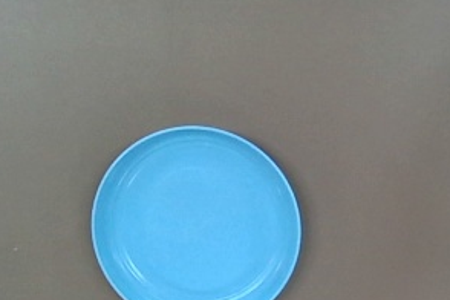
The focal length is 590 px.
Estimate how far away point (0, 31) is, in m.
0.549
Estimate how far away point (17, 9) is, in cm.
54.5
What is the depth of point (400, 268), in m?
0.599
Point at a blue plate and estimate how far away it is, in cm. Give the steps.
Pixel: (198, 219)
Edges: (125, 299), (267, 156)
Apparent span = √((267 − 125)² + (299 − 156)²) = 202 px
Physical span ≈ 20.3 cm
Depth = focal length × physical span ÷ apparent span = 590 × 20.3 ÷ 202 = 59.3 cm
